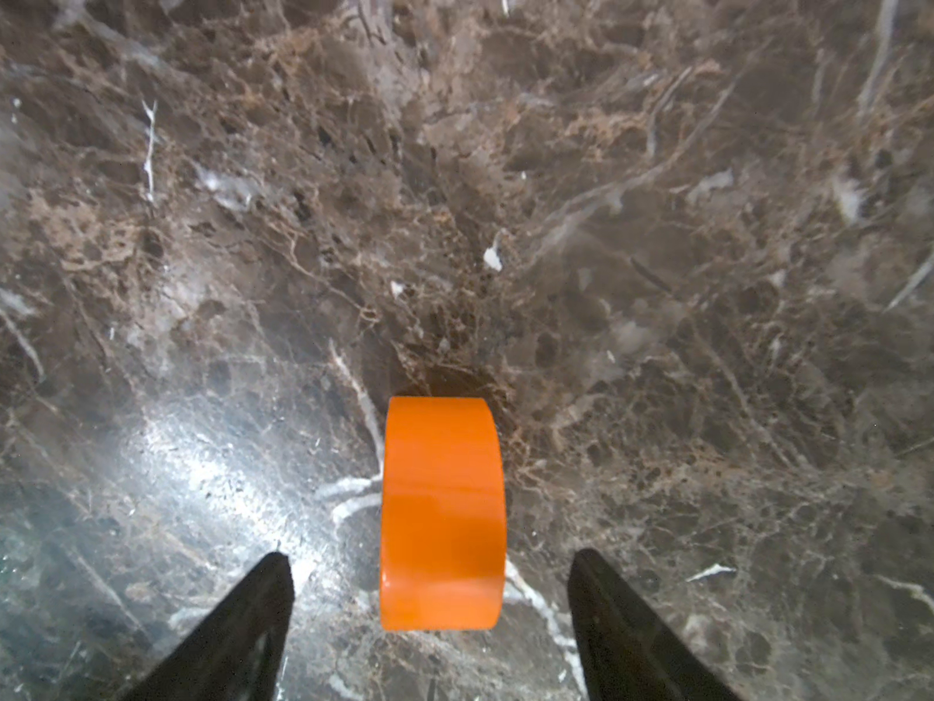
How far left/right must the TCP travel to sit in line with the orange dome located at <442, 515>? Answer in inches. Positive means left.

-0.1

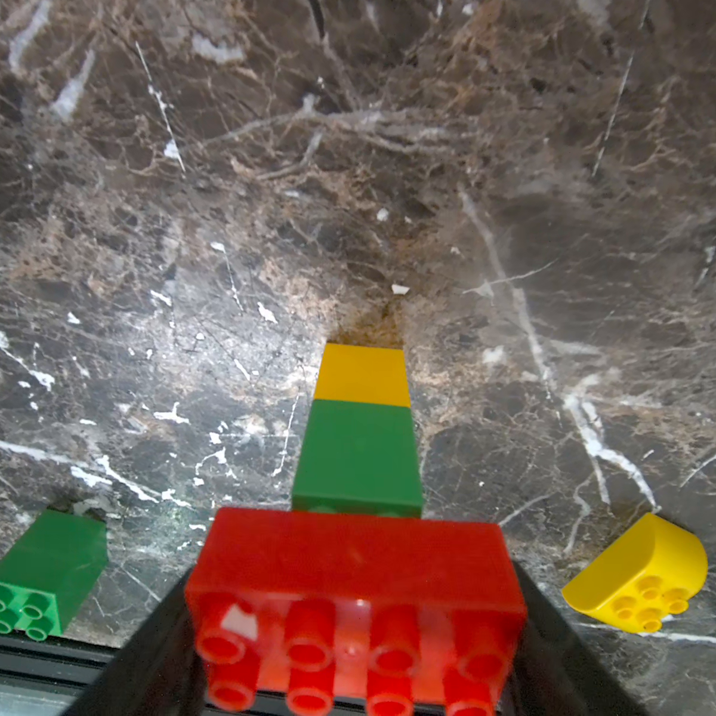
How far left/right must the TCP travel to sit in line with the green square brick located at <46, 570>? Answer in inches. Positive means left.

5.7

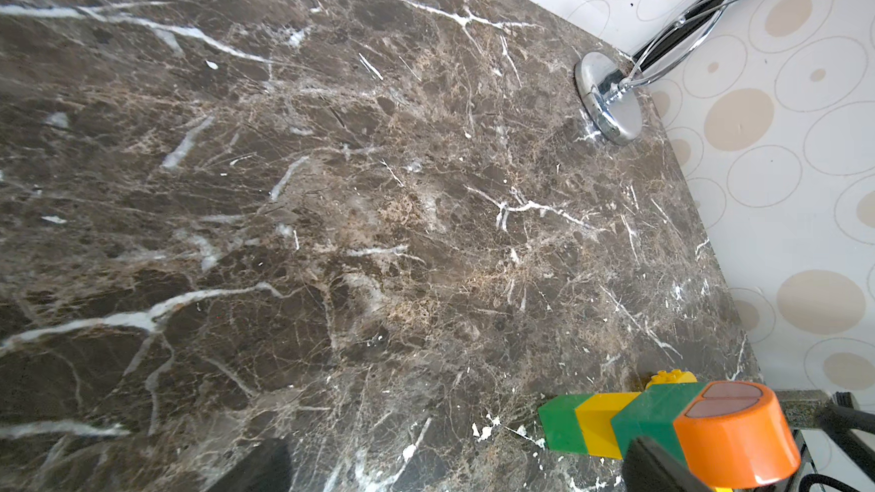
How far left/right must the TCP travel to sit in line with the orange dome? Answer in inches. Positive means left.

-5.5

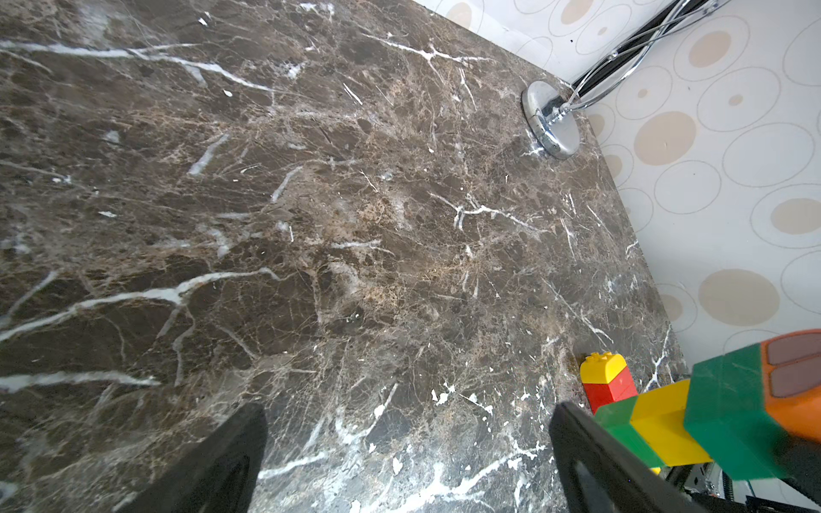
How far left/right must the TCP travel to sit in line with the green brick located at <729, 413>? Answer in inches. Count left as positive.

-6.7

